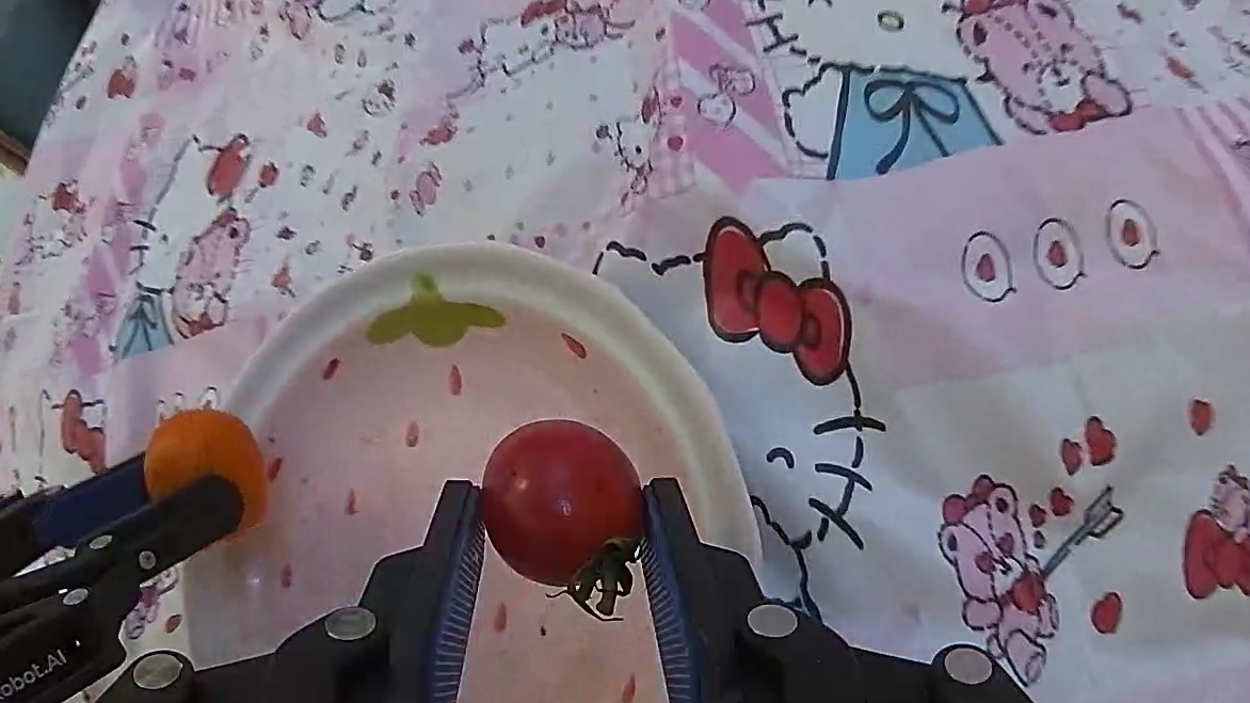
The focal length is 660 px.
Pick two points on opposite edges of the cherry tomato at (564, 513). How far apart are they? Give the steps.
Real span: about 3.0 cm
Edge pixels: (529, 578), (608, 436)
Span in the image = sqrt((608 - 529)^2 + (578 - 436)^2) = 162 px
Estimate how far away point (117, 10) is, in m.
0.351
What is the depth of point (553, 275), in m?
0.184
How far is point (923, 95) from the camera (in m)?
0.158
